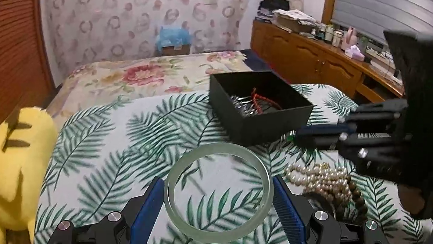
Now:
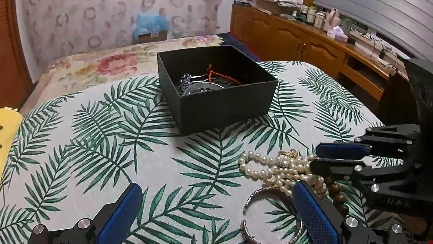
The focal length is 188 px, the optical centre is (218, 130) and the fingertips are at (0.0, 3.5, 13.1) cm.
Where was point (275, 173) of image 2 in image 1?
[313, 180]
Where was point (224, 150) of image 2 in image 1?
[272, 161]
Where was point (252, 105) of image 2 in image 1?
[294, 126]
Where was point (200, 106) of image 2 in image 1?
[256, 125]
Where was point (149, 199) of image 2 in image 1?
[216, 200]
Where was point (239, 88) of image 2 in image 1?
[286, 111]
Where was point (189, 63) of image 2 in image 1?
[237, 86]
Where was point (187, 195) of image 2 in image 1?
[248, 197]
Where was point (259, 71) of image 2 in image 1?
[298, 97]
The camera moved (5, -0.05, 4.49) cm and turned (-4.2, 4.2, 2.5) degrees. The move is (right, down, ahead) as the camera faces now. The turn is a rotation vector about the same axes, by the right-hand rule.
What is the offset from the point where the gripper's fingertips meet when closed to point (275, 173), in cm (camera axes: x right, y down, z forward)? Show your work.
Same point in image 1: (313, 180)
Lens distortion: too large to triangulate
Depth ≈ 18.3 cm
Right of the camera ≈ 5.9 cm
Down from the camera ≈ 4.4 cm
Offset = (right, down, depth) - fingertips = (5.9, 4.4, 18.3) - (0.0, 3.5, 13.1) = (5.9, 0.9, 5.2) cm
If I closed now, would that point be between the fingertips? no
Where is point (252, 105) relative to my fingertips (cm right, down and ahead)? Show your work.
Same point in image 1: (294, 126)
Lens distortion: too large to triangulate
Depth ≈ 23.2 cm
Right of the camera = (x - centre x) * depth / focal length = (252 - 218) * 23.2 / 188 = 4.2 cm
Down from the camera = (y - centre y) * depth / focal length = (105 - 130) * 23.2 / 188 = -3.1 cm
Offset = (right, down, depth) - fingertips = (4.2, -3.1, 23.2) - (0.0, 3.5, 13.1) = (4.2, -6.6, 10.1) cm
If I closed now, would that point be between the fingertips? no
